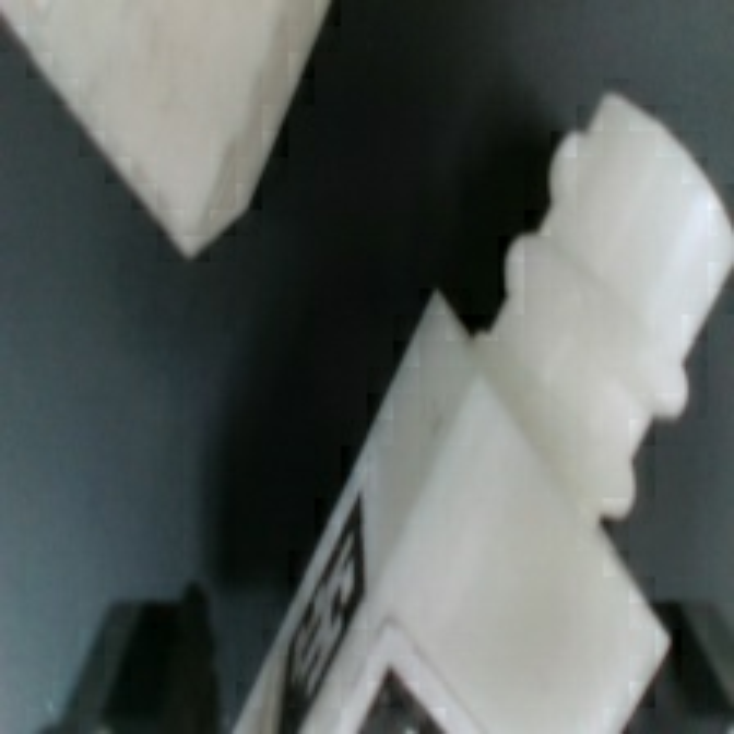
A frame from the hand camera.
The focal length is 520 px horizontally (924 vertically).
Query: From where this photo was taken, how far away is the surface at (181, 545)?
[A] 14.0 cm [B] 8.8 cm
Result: B
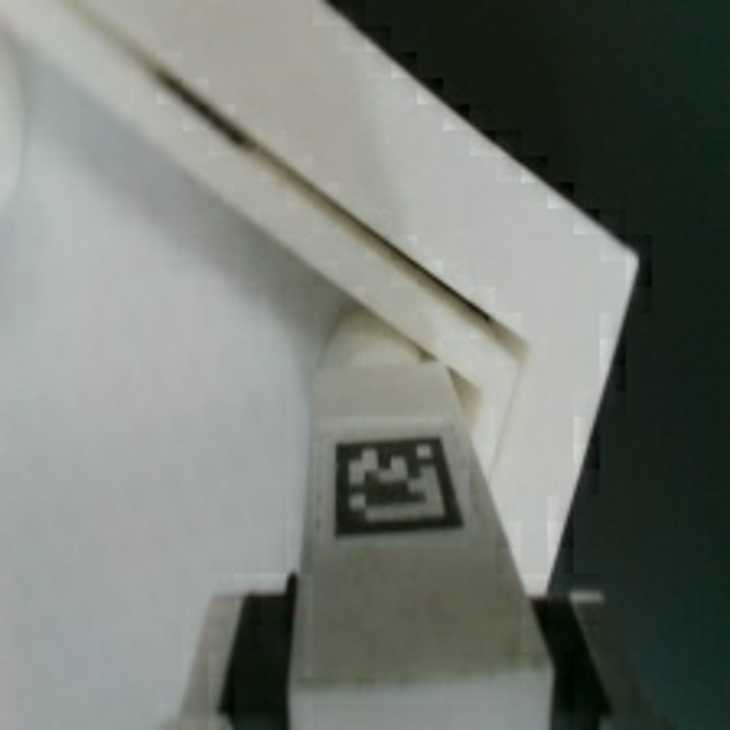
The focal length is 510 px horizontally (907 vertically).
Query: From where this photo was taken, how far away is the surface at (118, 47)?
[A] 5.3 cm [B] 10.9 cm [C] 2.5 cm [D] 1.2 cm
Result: B
